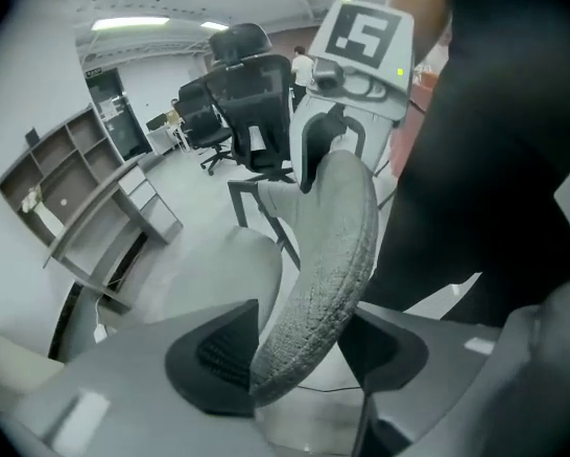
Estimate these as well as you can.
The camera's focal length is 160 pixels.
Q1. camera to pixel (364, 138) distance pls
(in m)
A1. approx. 0.134 meters

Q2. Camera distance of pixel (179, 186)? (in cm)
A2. approx. 201.5 centimeters

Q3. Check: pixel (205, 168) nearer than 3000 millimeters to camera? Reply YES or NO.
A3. YES

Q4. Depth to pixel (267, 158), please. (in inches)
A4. approx. 41.8 inches

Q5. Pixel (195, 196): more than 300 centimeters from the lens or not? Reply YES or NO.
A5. NO

